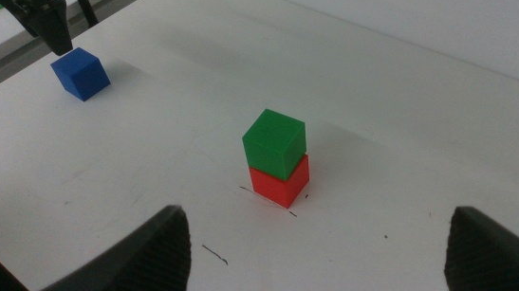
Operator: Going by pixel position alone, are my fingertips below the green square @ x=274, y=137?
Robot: Yes.
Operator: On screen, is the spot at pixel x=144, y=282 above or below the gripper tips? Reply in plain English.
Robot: In the image, the spot at pixel x=144, y=282 is below the gripper tips.
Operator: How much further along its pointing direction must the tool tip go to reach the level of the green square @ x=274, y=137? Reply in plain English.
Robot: 32.0 cm more.
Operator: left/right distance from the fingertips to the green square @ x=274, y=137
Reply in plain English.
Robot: About 3.1 cm left, I think.
